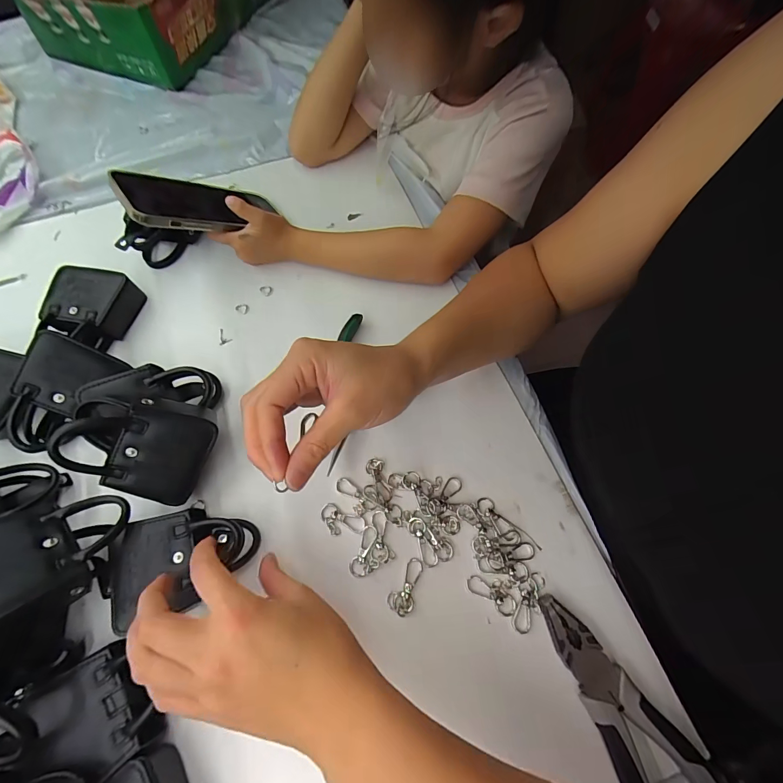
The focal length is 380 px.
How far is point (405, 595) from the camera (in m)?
0.299
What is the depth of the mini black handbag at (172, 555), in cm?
29.4
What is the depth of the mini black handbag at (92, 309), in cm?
38.9
